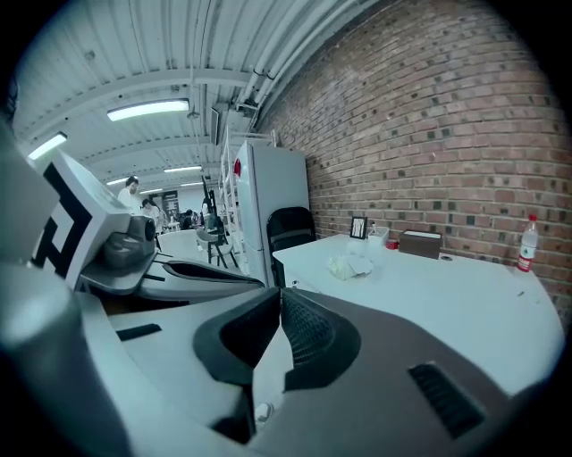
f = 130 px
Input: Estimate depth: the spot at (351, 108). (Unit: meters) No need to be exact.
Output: Somewhere near 0.72 metres.
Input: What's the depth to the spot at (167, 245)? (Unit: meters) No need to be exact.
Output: It's about 1.26 metres away.
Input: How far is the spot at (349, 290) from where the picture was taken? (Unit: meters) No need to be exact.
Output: I'd estimate 0.38 metres.
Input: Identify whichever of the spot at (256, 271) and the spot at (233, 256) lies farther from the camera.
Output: It's the spot at (233, 256).
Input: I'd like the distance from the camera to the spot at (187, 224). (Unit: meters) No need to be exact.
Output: Depth: 3.49 metres.
